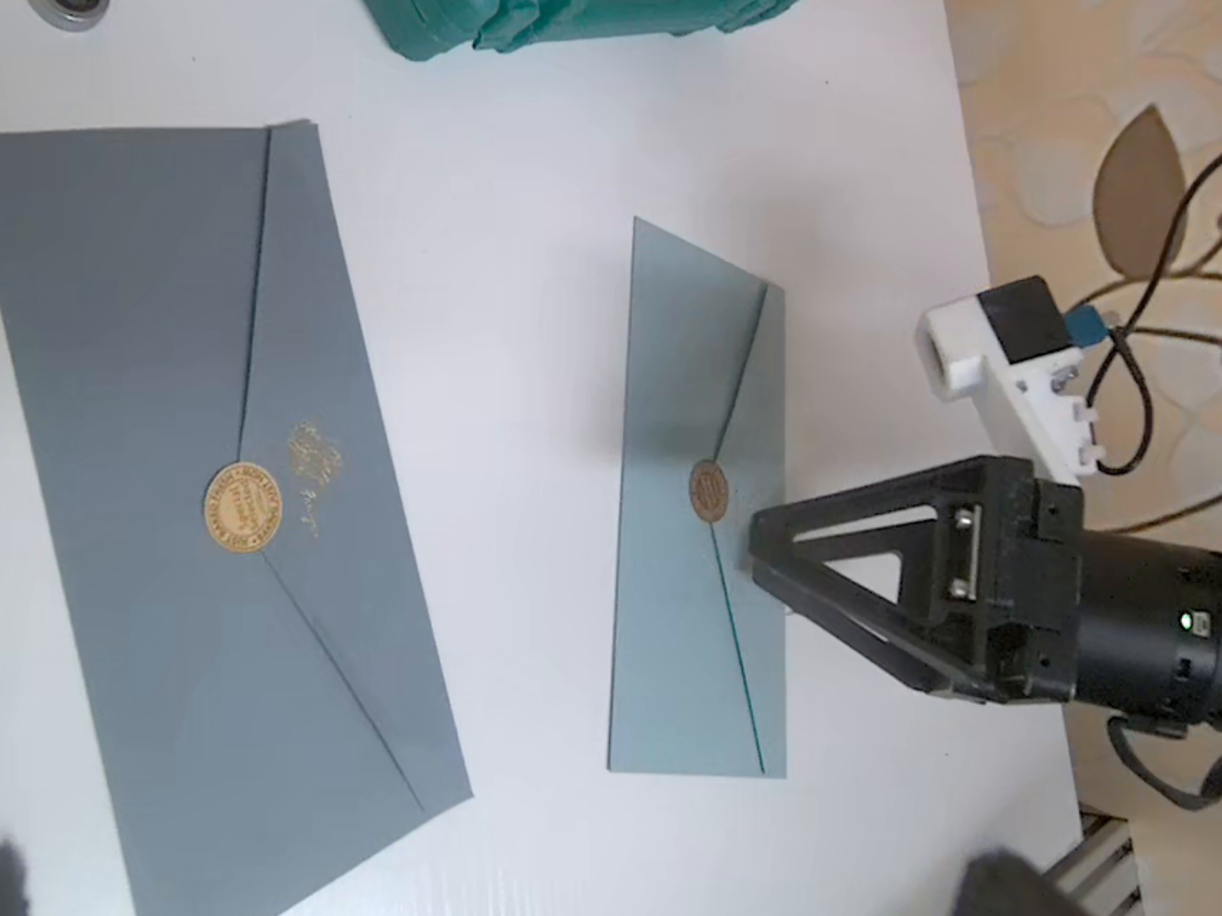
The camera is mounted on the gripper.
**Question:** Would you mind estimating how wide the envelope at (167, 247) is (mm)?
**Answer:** 107 mm

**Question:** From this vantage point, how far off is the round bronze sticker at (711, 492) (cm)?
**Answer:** 43.0 cm

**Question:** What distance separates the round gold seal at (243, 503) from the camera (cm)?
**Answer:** 29.0 cm

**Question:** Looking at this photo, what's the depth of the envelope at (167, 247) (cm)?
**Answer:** 28.9 cm

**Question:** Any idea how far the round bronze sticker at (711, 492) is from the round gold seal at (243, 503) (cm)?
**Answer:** 22.4 cm

